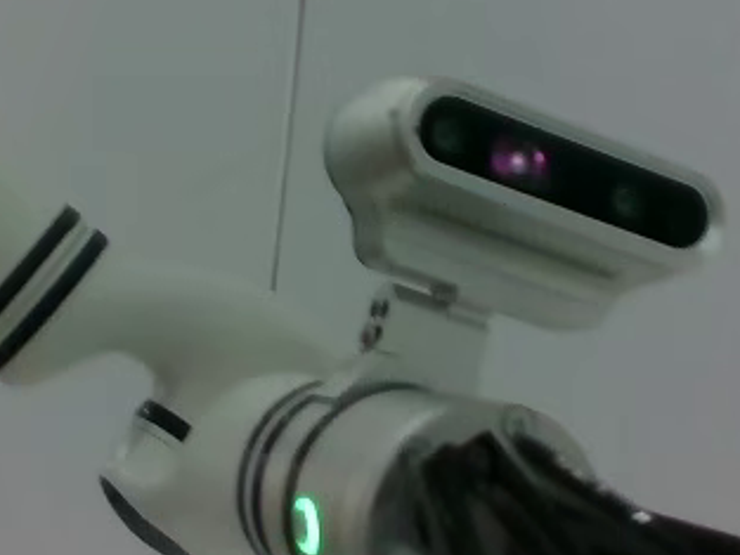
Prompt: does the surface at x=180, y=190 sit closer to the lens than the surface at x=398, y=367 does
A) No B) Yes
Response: A)

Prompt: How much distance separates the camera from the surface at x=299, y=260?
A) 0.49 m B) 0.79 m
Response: B)

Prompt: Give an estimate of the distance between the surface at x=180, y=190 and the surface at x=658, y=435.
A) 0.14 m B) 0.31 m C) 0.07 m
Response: B)

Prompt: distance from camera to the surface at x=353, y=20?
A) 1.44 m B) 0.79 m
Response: B)

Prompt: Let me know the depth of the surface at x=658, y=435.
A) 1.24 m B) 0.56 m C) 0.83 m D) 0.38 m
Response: C)

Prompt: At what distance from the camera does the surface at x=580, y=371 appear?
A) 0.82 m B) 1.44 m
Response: A)

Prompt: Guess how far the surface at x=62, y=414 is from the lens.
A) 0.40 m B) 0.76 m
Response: B)

